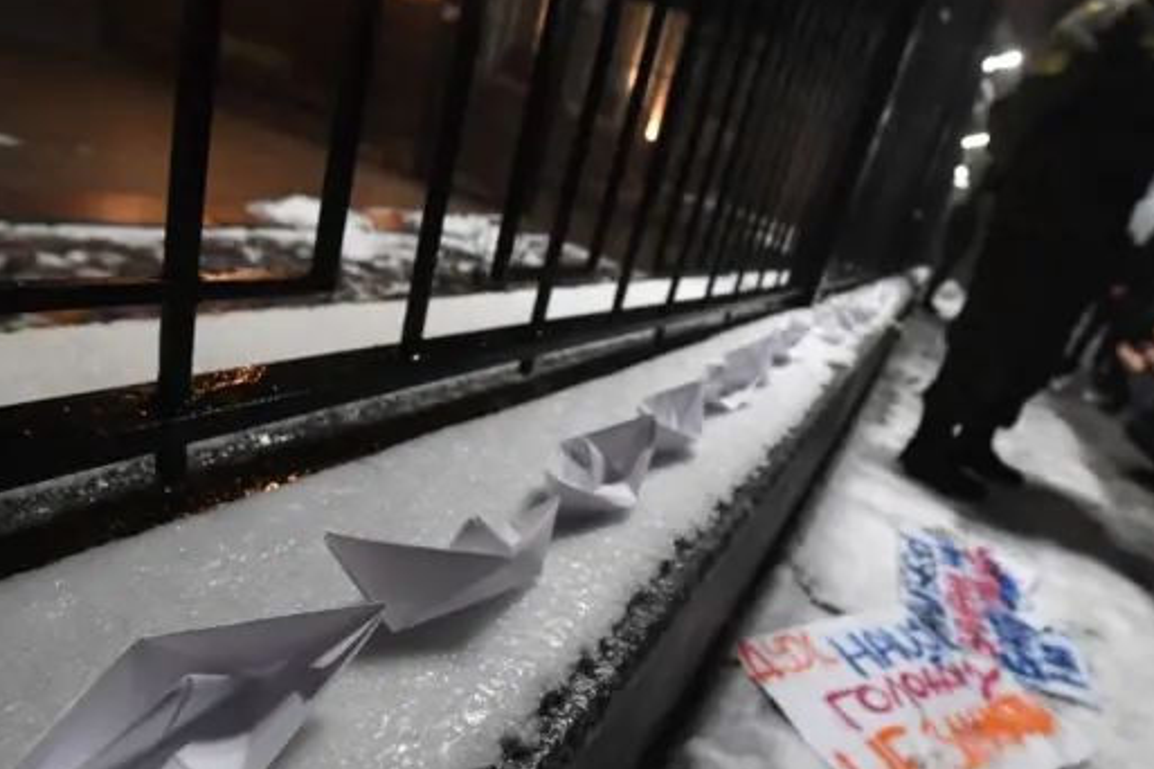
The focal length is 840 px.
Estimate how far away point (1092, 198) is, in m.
2.145
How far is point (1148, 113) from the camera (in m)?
2.115
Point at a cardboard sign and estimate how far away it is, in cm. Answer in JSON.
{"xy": [909, 718], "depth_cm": 137.9}
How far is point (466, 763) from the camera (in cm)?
79.0
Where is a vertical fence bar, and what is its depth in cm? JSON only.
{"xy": [882, 93], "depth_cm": 274.7}
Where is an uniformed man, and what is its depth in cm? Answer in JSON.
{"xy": [1074, 185], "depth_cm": 212.7}
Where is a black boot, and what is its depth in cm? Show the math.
Position in the image: (939, 462)
Opposite edges: (916, 432), (968, 500)
Size in the image = sqrt((968 - 916)^2 + (500 - 432)^2) = 86 px
Real size: about 24.6 cm
Depth = focal length * real size / size in the image = 840 * 24.6 / 86 = 240.3 cm
